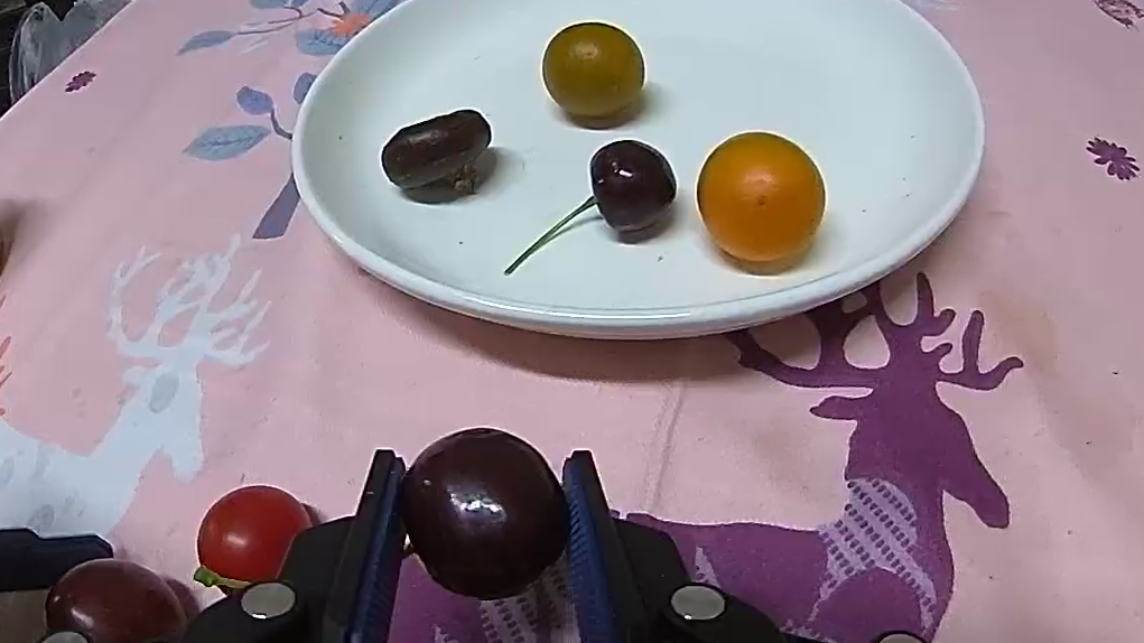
1. What's the grasp width for the dark purple fruit at column 483, row 503? (Unit: cm)
2.7 cm.
2. depth check: the white plate at column 751, row 38 vs the red tomato at column 253, row 523, which is farther
The white plate.
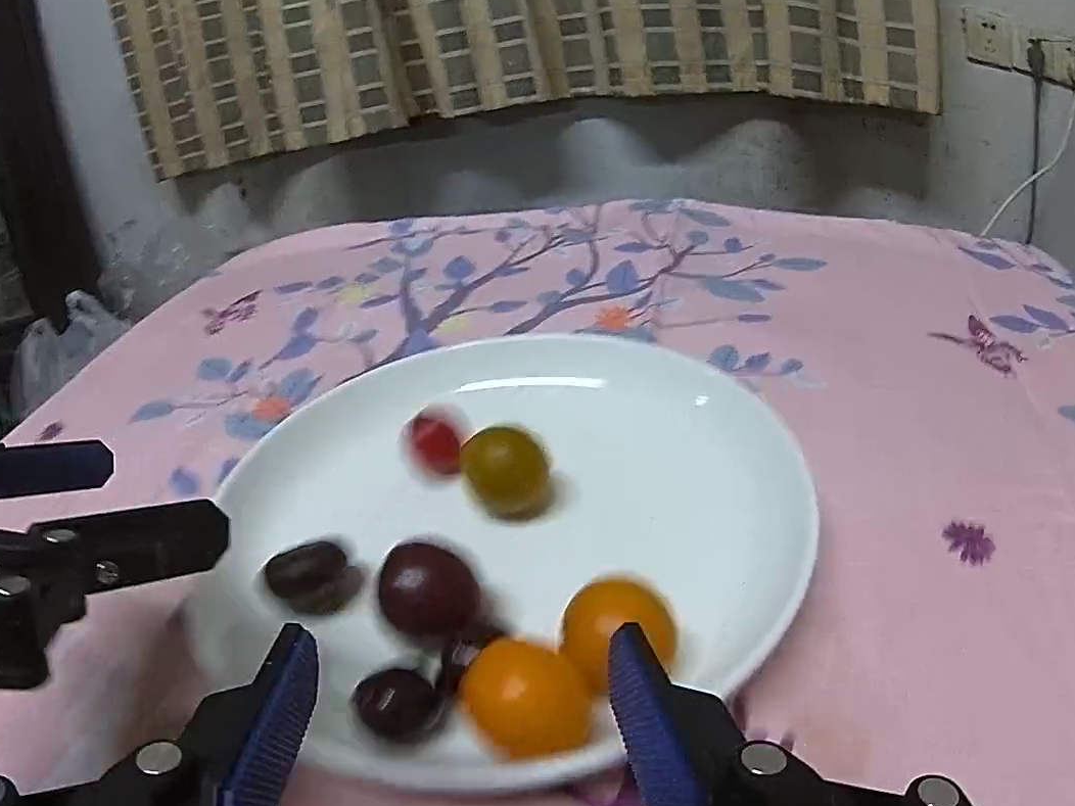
3. depth check: the dark purple fruit at column 429, row 595 vs the white oval plate at column 685, row 484, which is farther
The white oval plate.
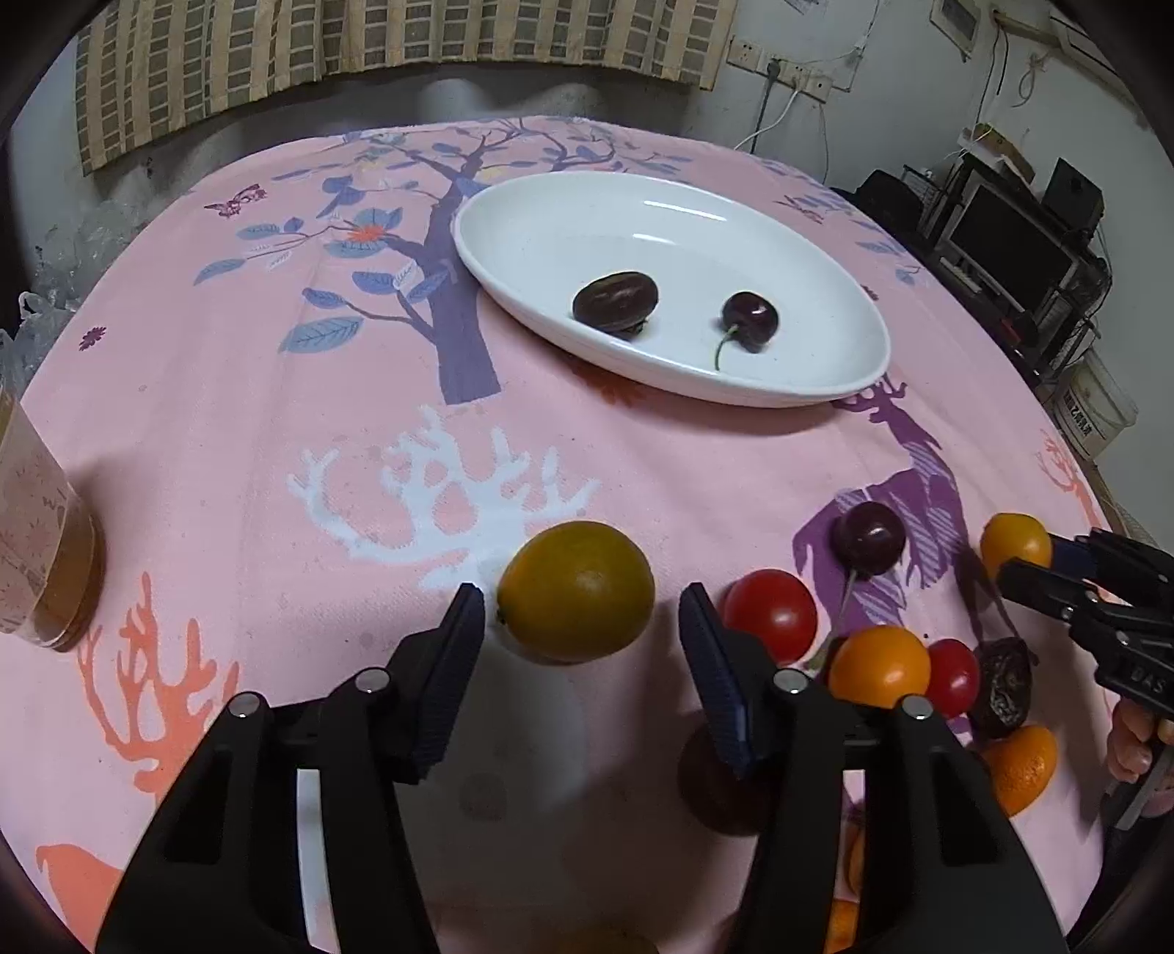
4. depth check: the yellow-green fruit at column 577, row 594 vs the white oval plate at column 532, row 236, which is farther
The white oval plate.
